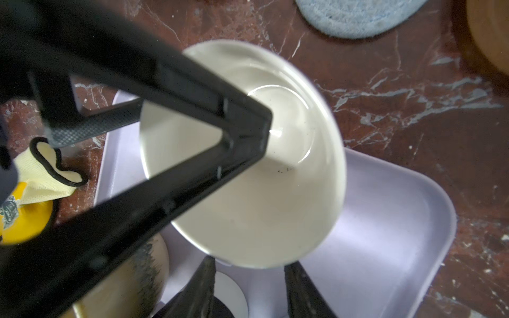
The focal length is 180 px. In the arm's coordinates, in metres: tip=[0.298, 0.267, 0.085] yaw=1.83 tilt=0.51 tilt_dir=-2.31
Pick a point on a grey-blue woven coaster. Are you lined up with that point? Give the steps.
Grey-blue woven coaster: pixel (350, 19)
Going straight down, the gripper lands at: (268, 215)
Error right in the picture ~ 0.063 m
Error up in the picture ~ 0.148 m
Picture right, in the arm's axes = (cos(yaw), sin(yaw)) = (cos(1.83), sin(1.83)) = (-0.256, 0.967)
Picture up, in the arm's axes = (-sin(yaw), cos(yaw)) = (-0.967, -0.256)
Move = error right * picture right + error up * picture up = 0.063 * (-0.256, 0.967) + 0.148 * (-0.967, -0.256) = (-0.159, 0.023) m
Goal = tip + move = (0.298, 0.267) + (-0.159, 0.023) = (0.139, 0.290) m
Distance to move = sqrt((-0.159)**2 + 0.023**2) = 0.161 m
Lined up (within 0.02 m)? 0.161 >= 0.02, so no
